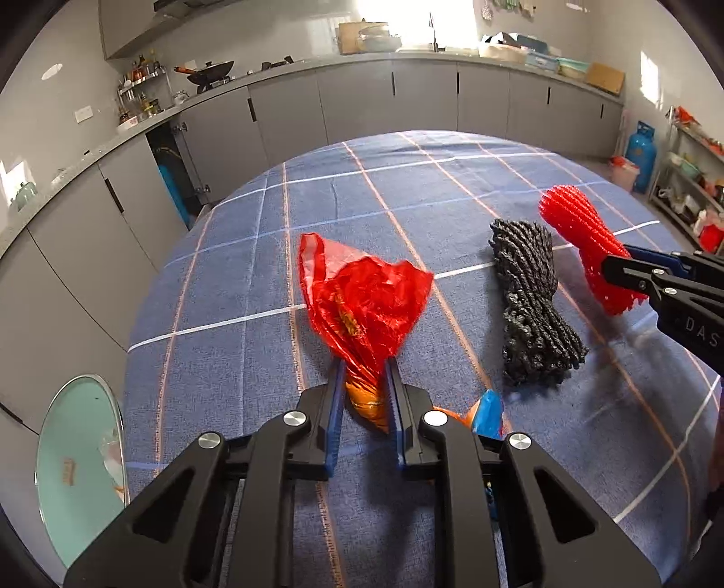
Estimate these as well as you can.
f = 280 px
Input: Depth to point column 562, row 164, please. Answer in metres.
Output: 0.291
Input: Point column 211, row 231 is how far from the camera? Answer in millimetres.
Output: 246
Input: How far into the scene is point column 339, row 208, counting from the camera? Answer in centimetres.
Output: 25.2
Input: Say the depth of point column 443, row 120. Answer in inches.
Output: 58.2
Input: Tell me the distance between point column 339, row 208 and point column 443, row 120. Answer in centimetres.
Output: 170.0
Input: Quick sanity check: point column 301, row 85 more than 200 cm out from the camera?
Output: No.
